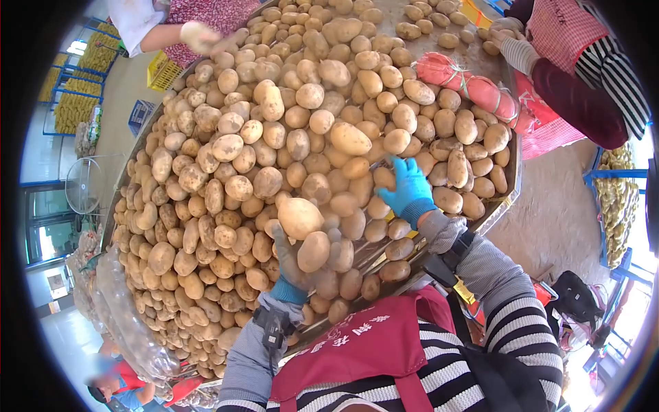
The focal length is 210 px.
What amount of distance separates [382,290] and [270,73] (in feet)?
1.961

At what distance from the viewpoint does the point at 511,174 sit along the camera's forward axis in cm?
41.7

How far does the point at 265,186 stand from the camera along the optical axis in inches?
16.11

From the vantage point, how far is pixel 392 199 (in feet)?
1.280

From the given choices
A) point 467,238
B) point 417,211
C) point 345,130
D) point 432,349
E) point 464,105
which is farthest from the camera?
point 464,105

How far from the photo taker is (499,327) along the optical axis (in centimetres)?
18.4

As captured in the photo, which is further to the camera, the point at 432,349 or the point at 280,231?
the point at 280,231

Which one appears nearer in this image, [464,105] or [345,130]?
[345,130]

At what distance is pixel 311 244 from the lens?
12.52 inches

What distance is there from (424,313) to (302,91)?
495 mm

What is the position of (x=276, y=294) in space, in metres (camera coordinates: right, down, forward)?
(-0.118, 0.161, 0.347)

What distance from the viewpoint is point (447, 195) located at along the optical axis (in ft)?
1.407

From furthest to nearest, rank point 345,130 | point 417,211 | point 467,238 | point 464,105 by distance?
point 464,105
point 345,130
point 417,211
point 467,238

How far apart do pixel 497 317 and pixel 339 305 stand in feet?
1.169

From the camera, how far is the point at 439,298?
398 mm

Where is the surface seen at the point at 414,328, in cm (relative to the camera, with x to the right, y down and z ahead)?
(9.6, 16.2, 23.3)

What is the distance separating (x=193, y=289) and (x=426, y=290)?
1.881 feet

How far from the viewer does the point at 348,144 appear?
1.325 ft

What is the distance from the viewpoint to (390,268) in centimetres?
45.5

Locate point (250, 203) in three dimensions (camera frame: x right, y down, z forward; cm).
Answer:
(-20.5, -0.5, 44.1)

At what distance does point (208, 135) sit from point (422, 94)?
1.695ft

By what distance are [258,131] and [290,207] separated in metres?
0.185

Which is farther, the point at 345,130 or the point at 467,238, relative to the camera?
the point at 345,130
